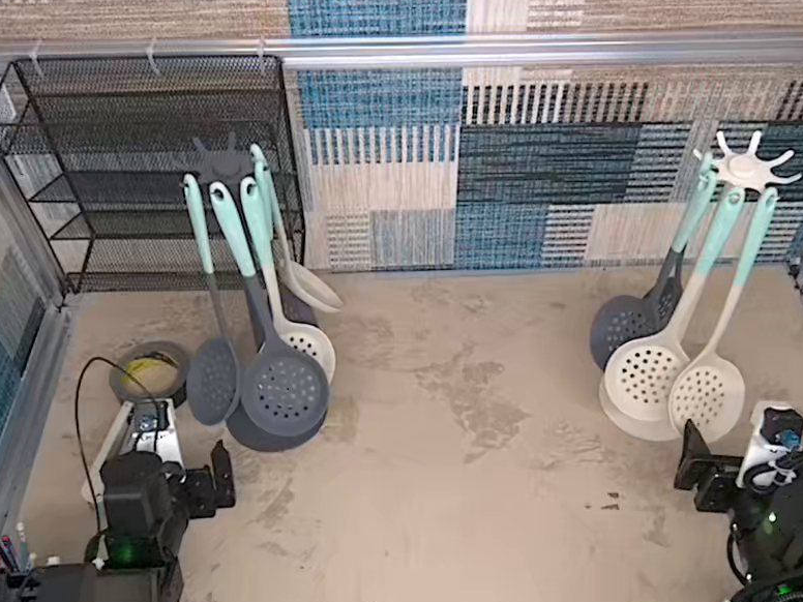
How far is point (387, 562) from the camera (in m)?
0.933
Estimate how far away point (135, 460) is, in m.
0.759
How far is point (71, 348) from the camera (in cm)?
116.2
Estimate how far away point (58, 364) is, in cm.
115.6
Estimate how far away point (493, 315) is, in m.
1.182
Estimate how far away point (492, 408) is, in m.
1.071
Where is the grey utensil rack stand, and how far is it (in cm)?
(226, 166), 76.2 cm
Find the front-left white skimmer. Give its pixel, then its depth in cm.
(305, 347), 95.4 cm
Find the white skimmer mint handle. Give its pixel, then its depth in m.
(313, 289), 1.065 m
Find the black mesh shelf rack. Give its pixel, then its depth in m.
(102, 144), 1.082 m
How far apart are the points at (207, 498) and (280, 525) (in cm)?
13.1
